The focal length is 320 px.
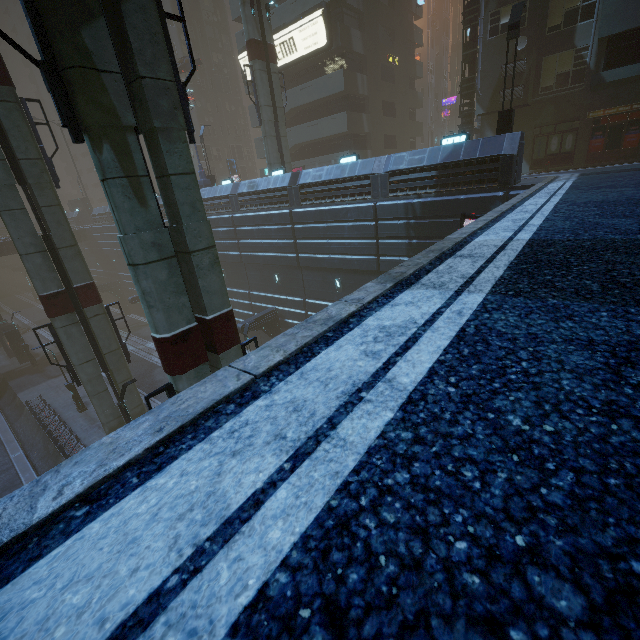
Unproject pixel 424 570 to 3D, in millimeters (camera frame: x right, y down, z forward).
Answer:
(287, 688, 878)

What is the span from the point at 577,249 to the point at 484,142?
12.7 m

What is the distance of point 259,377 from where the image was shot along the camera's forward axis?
1.92m

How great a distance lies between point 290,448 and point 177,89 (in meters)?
9.01

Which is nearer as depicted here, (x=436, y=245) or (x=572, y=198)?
(x=436, y=245)

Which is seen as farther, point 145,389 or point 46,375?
point 46,375

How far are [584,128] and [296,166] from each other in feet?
75.5

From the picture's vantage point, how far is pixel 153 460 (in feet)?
4.67

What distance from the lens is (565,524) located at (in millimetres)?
941

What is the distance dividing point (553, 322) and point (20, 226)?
1830 cm

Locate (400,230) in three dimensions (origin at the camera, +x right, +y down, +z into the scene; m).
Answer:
(4.09, -4.54, 16.25)

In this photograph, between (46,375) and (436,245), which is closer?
(436,245)

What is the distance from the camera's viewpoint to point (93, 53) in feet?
19.3

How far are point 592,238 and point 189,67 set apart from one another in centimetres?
4510

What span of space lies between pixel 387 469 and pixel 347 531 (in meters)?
0.28

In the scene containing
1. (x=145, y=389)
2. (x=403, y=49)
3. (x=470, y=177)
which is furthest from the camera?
(x=403, y=49)

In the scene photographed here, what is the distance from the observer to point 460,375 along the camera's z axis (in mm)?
1677

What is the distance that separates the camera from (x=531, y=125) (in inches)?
835

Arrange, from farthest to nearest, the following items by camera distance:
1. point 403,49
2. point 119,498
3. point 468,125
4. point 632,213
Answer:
point 403,49, point 468,125, point 632,213, point 119,498

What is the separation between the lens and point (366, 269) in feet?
60.2

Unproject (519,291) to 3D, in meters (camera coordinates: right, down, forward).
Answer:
(1.64, -0.23, 2.63)

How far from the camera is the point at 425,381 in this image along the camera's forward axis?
1667 millimetres

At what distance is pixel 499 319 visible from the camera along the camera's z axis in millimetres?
2213
